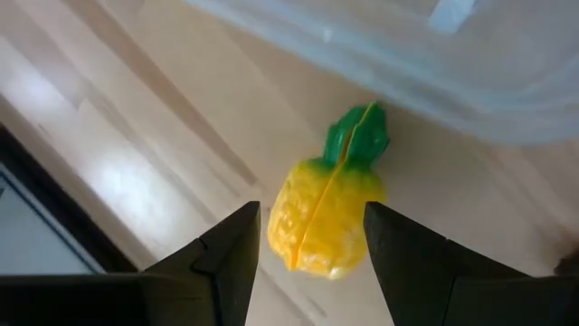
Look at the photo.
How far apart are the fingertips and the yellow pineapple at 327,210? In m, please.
0.006m.
